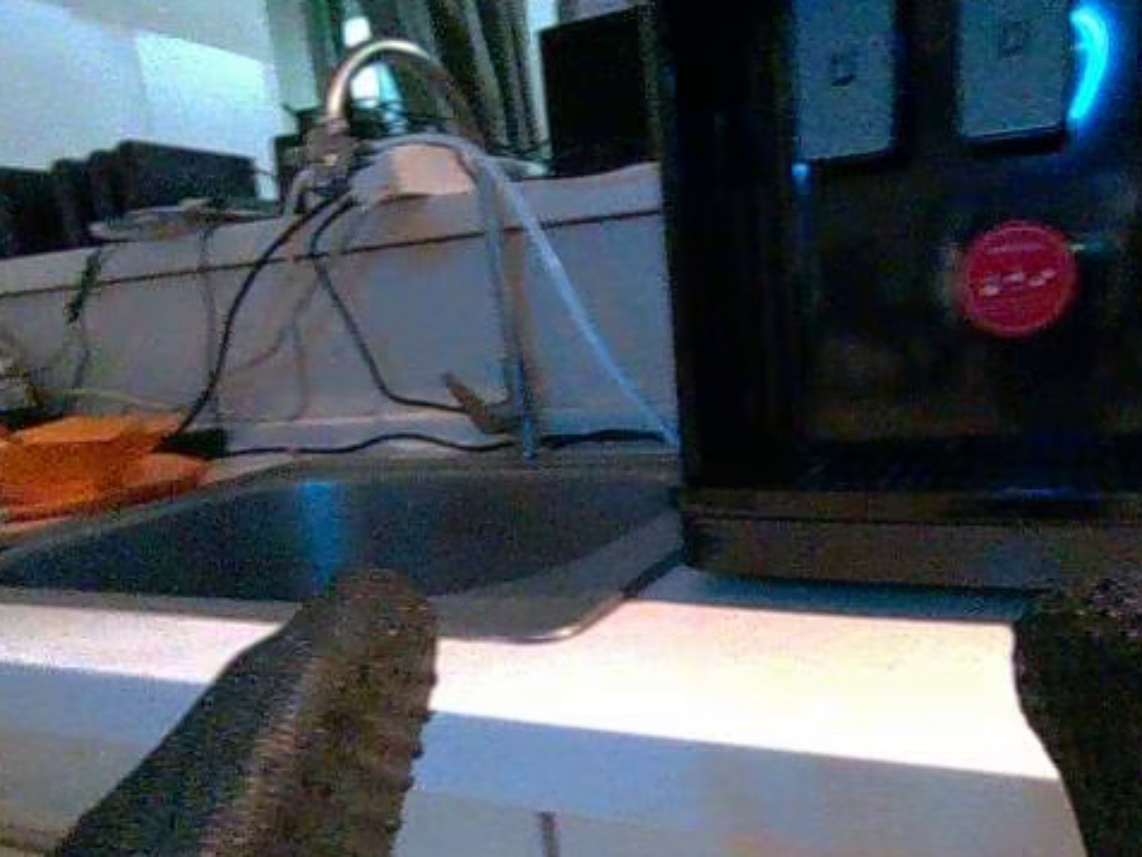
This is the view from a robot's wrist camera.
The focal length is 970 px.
Give your best guess for how wide the red round sticker located at (1020,274) is. (Unit: inches) Digits only. Answer: 2.0
